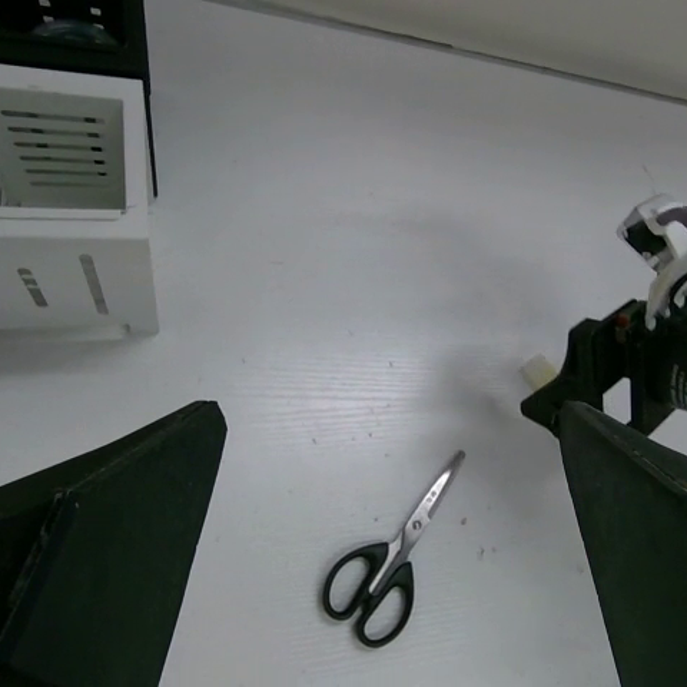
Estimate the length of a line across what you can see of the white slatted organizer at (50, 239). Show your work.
Real span ≈ 14.9 cm
Edge pixels: (53, 72), (53, 327)
Span in the image = 327 - 72 = 255 px
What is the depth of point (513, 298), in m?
0.524
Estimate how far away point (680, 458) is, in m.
0.101
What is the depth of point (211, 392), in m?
0.400
